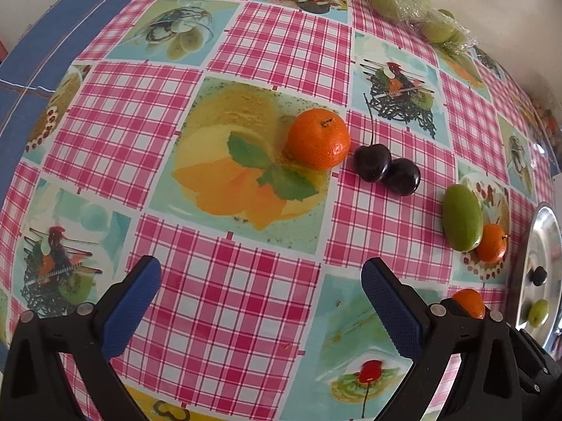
[request] which way does the green mango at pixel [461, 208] need to move to get to the orange at pixel [319, 141]? left or right?
1. left 2. right
[reply] 1. left
[request] Is the gripper opening of 8 cm wide enough to fit around the orange at pixel [319, 141]?
1. Yes 2. No
[reply] 1. Yes
[request] With respect to the green mango, does the orange at pixel [319, 141] appear down or up in the frame?
1. up 2. down
[reply] 1. up
